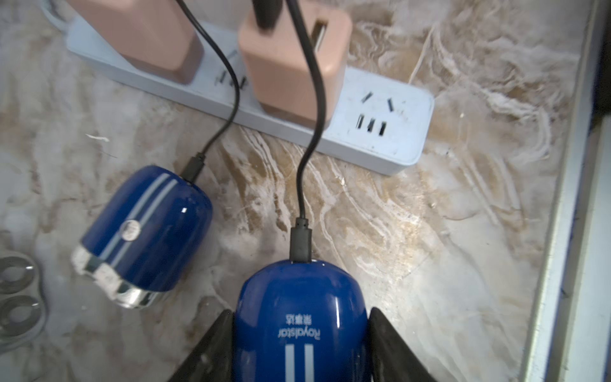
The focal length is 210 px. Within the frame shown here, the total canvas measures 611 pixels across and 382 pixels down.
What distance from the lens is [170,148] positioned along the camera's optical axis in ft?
0.49

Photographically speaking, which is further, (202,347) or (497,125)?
(497,125)

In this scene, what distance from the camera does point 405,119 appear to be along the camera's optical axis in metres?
0.12

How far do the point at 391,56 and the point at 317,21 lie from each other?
0.10 metres

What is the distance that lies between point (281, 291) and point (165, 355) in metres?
0.11

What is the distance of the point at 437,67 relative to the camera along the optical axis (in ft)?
0.49

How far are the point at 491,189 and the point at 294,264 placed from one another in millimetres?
137

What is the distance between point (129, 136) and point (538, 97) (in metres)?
0.28

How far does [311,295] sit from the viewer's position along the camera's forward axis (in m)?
0.07

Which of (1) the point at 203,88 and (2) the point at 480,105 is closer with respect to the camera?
(1) the point at 203,88

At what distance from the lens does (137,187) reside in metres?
0.11

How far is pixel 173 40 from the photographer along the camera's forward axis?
102 mm

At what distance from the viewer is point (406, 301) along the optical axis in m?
0.13

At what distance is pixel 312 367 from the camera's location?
2.67 inches

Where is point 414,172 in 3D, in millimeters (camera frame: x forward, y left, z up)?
(139, -74, 16)

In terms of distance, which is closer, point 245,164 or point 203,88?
point 203,88

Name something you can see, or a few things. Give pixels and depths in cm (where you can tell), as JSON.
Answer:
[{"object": "pale blue power strip", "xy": [410, 132], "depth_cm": 11.5}, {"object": "blue shaver", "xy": [299, 344], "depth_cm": 6.8}, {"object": "pink adapter", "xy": [290, 66], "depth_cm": 7.6}, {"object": "marble tabletop", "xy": [430, 238], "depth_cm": 13.4}, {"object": "black cable", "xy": [321, 99]}]

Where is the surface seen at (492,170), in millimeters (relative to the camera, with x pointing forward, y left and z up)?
(138, -123, 17)
